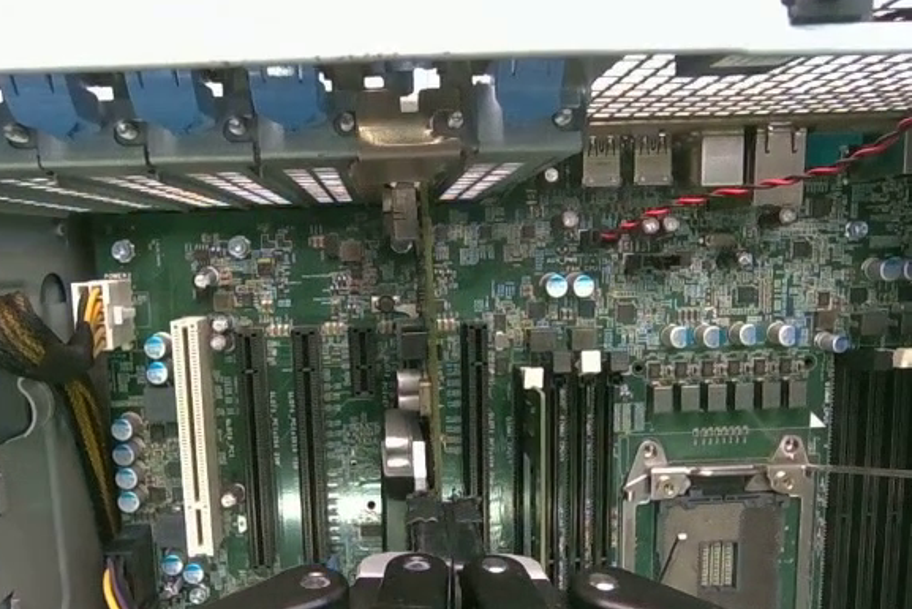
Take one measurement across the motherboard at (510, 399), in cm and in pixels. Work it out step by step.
Physical span ~ 27.5 cm
Edges: (111, 399), (833, 399)
Apparent span = 833 - 111 = 722 px
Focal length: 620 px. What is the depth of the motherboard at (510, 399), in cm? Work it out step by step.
Depth = focal length * physical span / apparent span = 620 * 27.5 / 722 = 23.6 cm
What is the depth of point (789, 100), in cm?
17.2
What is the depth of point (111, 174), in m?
0.127
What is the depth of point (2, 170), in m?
0.117
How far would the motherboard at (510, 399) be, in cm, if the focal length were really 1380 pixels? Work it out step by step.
Depth = focal length * physical span / apparent span = 1380 * 27.5 / 722 = 52.6 cm
